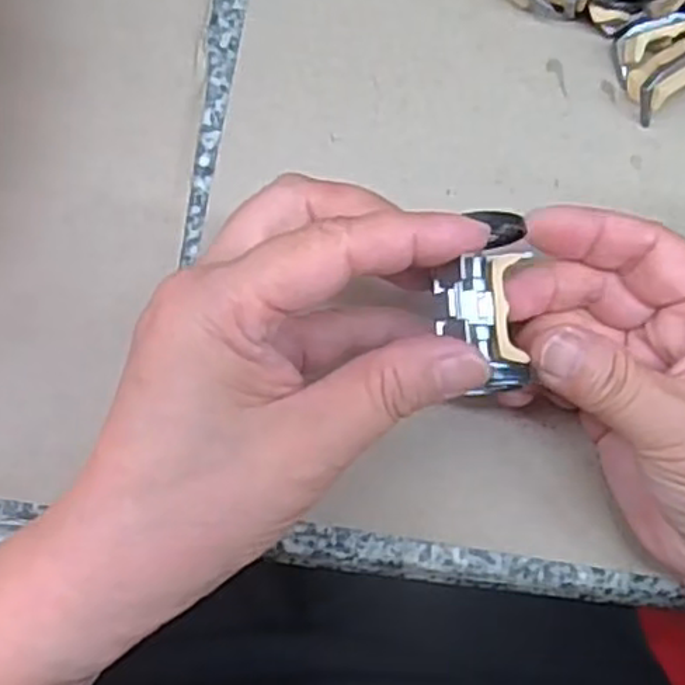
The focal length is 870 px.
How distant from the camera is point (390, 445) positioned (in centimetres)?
29.6

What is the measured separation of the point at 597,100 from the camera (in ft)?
1.051

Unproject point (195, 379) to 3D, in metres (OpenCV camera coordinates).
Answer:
(-0.034, 0.009, 0.205)

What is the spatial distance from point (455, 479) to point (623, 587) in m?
0.071

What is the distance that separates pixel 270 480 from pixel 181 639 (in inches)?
8.43

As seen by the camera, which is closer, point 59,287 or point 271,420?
point 271,420

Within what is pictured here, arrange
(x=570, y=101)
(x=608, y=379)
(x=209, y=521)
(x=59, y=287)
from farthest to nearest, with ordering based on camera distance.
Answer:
(x=570, y=101) → (x=59, y=287) → (x=608, y=379) → (x=209, y=521)

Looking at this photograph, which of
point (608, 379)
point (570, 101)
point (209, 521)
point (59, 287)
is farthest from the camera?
point (570, 101)

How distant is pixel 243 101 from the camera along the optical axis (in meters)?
0.308

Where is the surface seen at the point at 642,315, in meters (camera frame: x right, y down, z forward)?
(0.095, -0.009, 0.270)

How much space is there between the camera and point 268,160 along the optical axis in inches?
11.90

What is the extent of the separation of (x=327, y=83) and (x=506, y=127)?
0.066m

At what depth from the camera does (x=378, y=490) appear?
0.293 metres

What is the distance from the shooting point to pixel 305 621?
1.330 ft

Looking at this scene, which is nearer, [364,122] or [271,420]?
[271,420]

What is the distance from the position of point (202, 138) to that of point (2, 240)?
74 millimetres

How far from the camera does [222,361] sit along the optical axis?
20.6 cm

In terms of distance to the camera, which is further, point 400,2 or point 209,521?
point 400,2

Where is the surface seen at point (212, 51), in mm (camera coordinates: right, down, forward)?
(-45, -102, 311)

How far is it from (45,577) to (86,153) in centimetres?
15.0

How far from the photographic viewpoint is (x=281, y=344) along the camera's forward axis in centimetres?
25.7

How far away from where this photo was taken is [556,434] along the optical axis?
0.299 m

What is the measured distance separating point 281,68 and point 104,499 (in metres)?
0.172
